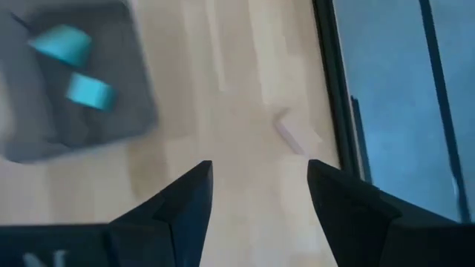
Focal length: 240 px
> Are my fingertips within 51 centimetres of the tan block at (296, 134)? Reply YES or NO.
YES
